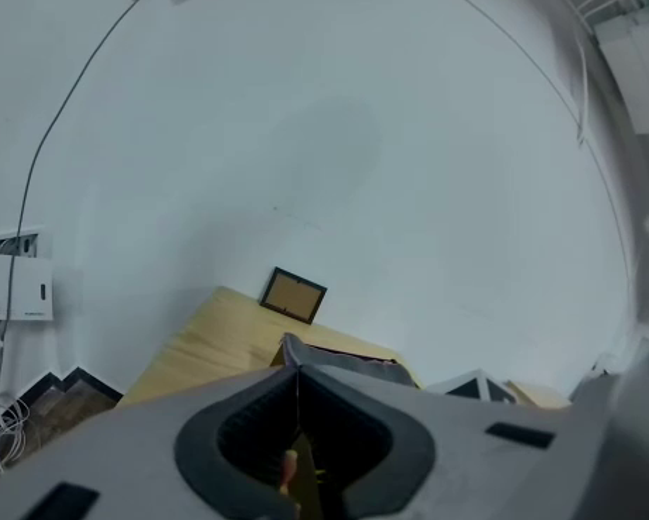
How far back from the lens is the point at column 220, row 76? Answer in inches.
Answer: 15.9 in.
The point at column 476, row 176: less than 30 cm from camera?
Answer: Nope.
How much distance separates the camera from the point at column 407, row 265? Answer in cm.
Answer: 59.2 cm.
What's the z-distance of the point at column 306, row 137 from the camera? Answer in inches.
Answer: 18.8 in.
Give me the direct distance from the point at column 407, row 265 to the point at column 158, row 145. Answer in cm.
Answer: 75.2 cm.
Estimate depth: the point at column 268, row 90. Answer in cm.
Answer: 43.6 cm.
